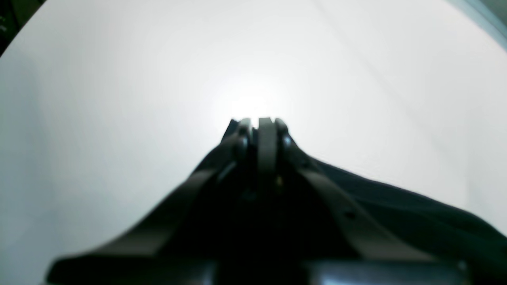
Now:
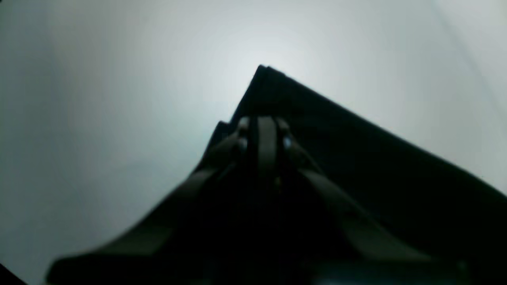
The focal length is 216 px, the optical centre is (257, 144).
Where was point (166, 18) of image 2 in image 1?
[145, 93]
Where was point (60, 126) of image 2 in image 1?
[45, 194]
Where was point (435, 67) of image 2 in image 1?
[378, 119]
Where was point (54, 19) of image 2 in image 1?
[46, 100]
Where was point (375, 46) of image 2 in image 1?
[326, 106]
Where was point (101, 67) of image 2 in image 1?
[85, 139]
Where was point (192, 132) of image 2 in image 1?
[165, 192]
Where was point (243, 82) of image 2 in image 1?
[211, 144]
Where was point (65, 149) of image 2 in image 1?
[48, 215]
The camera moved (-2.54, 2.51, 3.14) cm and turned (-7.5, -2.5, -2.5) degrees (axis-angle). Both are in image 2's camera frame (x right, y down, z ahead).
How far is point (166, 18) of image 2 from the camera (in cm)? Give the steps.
Same point in image 1: (145, 93)
Lens distortion: small
Without the rotation = (145, 93) rotated by (7.5, 2.5, 2.5) degrees = (155, 59)
Disparity in y = 59 - 18 = 41 px
Pixels from centre = 59 - 144 = -85 px
Depth = (focal length × move down - pixels from centre × move ahead) / disparity = (216 × 2.51 - (-85) × 3.14) / 41 = (542.16 - (-266.9)) / 41 = 809.06 / 41 = 19.7 cm
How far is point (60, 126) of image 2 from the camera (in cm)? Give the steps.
Same point in image 1: (45, 194)
Lens distortion: small
Without the rotation = (45, 194) rotated by (7.5, 2.5, 2.5) degrees = (65, 155)
Disparity in y = 155 - 126 = 29 px
Pixels from centre = 155 - 144 = 11 px
Depth = (focal length × move down - pixels from centre × move ahead) / disparity = (216 × 2.51 - 11 × 3.14) / 29 = (542.16 - 34.54) / 29 = 507.62 / 29 = 17.5 cm
